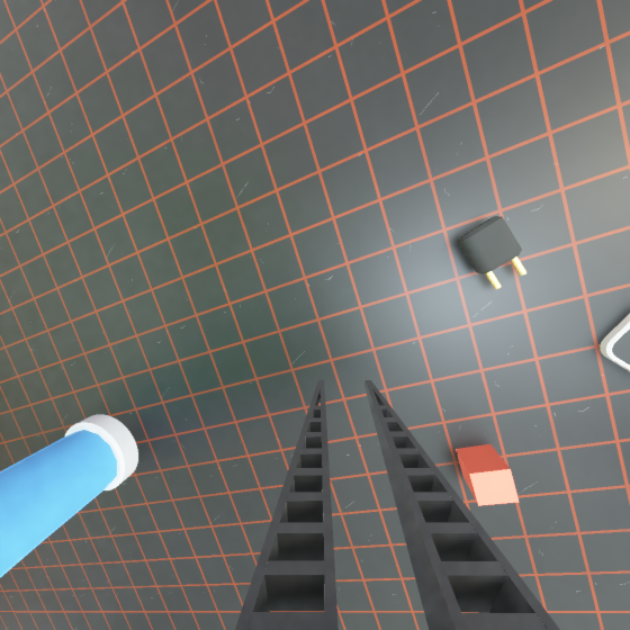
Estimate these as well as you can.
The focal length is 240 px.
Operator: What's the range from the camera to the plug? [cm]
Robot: Somewhere near 17.2 centimeters.
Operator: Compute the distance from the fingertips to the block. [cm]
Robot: roughly 15.1 centimeters
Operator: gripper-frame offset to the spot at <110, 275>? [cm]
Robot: 24.3 centimeters left, 4.0 centimeters up and 13.6 centimeters forward.
